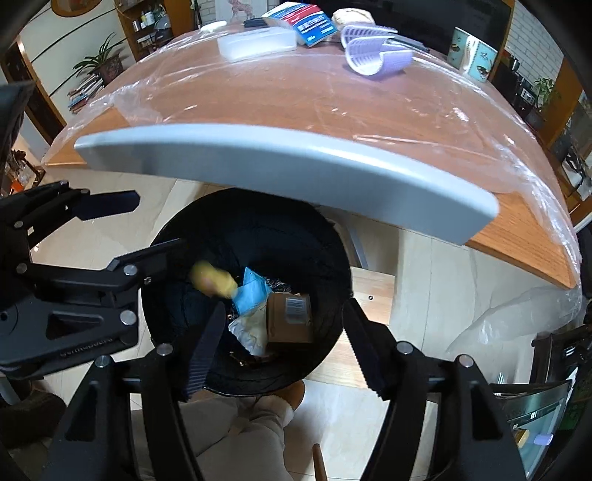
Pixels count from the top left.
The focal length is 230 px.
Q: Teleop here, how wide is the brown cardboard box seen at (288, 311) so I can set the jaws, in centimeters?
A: 6.2
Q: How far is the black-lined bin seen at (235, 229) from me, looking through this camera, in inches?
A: 12.9
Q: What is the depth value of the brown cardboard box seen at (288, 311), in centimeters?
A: 31.8
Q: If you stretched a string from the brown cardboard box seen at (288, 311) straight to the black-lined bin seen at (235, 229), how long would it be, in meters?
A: 0.141
